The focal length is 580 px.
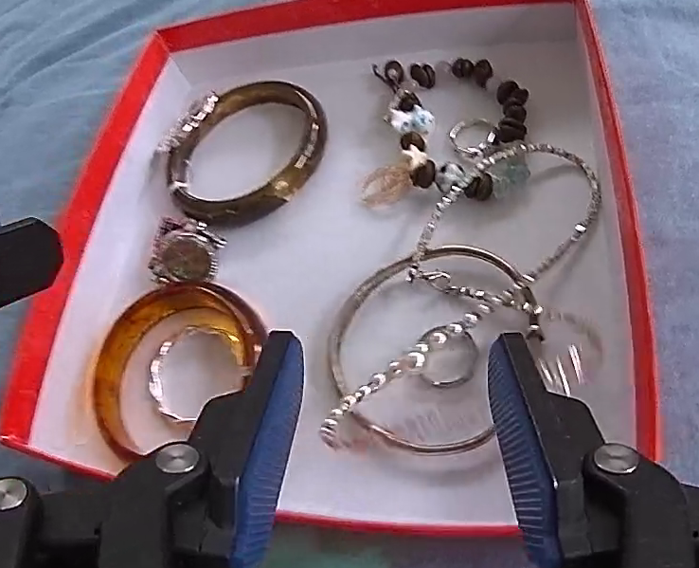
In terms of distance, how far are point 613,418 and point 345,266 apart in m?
0.106

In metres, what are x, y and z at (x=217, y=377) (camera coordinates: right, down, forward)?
(-0.047, 0.034, 0.205)

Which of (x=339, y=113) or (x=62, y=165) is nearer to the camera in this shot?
(x=339, y=113)

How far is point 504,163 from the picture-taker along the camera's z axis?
0.674 ft

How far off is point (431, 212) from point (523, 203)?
34 mm

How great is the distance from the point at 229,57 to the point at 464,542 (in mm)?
233

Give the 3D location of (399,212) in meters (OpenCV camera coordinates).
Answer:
(0.018, -0.026, 0.215)

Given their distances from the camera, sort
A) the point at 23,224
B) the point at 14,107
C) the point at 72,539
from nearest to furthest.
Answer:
1. the point at 72,539
2. the point at 23,224
3. the point at 14,107

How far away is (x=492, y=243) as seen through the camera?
0.198 meters

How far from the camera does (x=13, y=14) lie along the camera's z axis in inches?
16.22

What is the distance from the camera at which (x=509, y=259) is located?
0.192m

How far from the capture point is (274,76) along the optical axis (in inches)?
10.56

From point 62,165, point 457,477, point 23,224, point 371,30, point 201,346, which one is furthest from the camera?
point 62,165

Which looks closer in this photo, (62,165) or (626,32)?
(626,32)

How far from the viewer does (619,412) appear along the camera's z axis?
0.498 feet

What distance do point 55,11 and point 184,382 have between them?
35.5cm

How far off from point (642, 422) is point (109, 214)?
216 millimetres

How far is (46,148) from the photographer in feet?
0.957

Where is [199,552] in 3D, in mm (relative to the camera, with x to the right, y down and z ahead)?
(-21, 37, 72)

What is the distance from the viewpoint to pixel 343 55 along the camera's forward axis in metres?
0.256

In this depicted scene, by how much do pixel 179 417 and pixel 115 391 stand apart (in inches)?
1.21

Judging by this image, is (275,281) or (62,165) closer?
(275,281)

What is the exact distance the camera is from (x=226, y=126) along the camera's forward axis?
0.261m
